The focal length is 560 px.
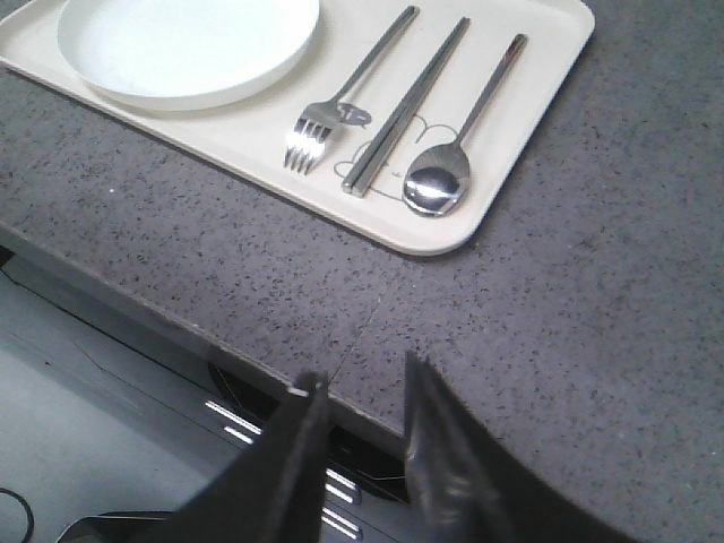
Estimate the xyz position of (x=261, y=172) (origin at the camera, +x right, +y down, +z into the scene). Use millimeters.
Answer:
(-59, -53, 341)

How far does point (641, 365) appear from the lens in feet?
0.897

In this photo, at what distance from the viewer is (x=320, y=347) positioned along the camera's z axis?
28.0 centimetres

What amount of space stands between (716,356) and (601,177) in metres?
0.121

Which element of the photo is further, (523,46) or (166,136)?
(523,46)

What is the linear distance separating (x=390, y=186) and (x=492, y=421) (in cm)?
14.8

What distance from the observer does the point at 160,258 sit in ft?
1.017

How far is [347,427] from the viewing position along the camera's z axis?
272 mm

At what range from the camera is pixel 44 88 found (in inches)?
15.22

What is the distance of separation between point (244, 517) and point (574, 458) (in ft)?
0.727

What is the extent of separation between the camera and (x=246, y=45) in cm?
40.1

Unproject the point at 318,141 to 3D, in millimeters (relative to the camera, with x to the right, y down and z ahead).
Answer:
(-25, -72, 344)

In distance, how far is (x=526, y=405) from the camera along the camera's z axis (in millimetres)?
263

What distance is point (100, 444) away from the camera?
3.411 feet

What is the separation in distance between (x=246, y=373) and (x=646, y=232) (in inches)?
9.24

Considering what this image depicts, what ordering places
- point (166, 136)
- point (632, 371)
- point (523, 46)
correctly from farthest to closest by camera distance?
point (523, 46), point (166, 136), point (632, 371)

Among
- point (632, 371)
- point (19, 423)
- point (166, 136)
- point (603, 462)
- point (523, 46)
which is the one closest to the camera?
point (603, 462)

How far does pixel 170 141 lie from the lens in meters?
0.353

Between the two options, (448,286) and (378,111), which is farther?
(378,111)

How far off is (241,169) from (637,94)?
0.269 meters

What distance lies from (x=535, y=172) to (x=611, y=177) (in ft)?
0.147

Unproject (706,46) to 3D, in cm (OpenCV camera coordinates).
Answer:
(25.3, -15.4, 40.9)
